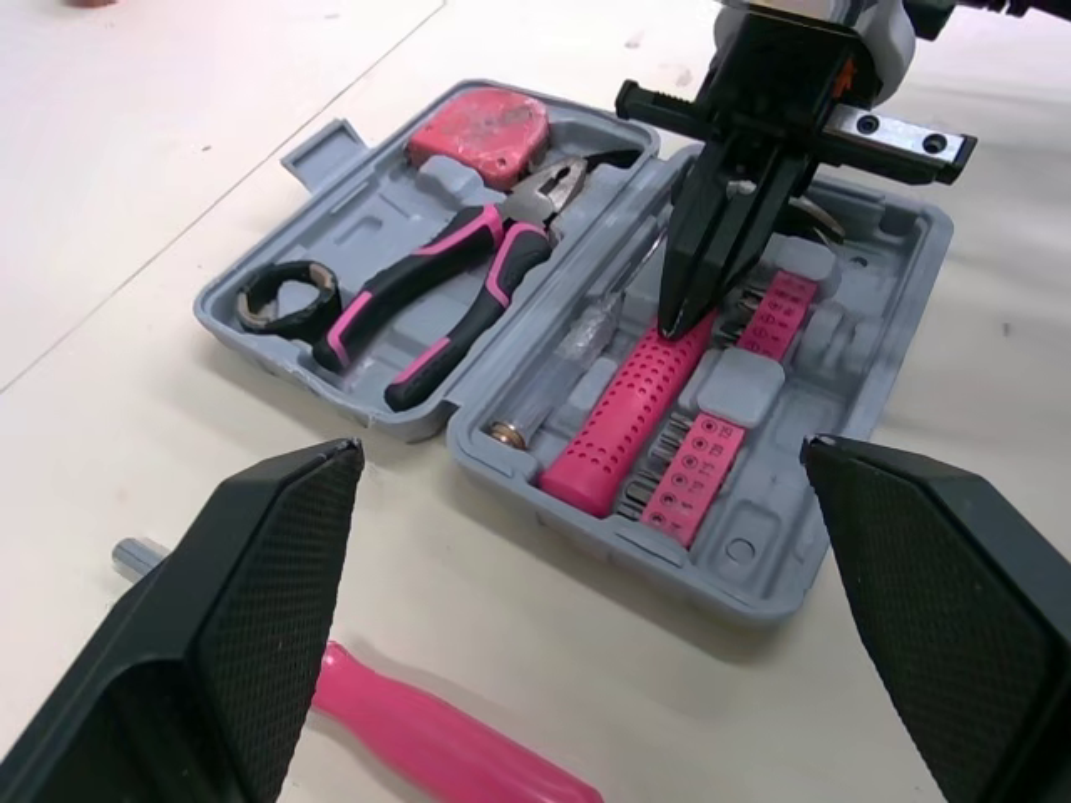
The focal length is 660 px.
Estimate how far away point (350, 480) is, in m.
0.098
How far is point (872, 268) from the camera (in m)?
0.271
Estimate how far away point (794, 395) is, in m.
0.234
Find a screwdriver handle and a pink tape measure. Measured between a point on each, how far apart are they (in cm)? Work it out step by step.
Screwdriver handle: at (439, 740), depth ≈ 17.0 cm
Pink tape measure: at (481, 127), depth ≈ 32.5 cm
Difference across the image ≈ 22.4 cm
Depth difference = 32.5 − 17.0 = 15.5 cm
Total distance = √(difference across the image² + depth difference²) = √(22.4² + 15.5²) = 27.2 cm
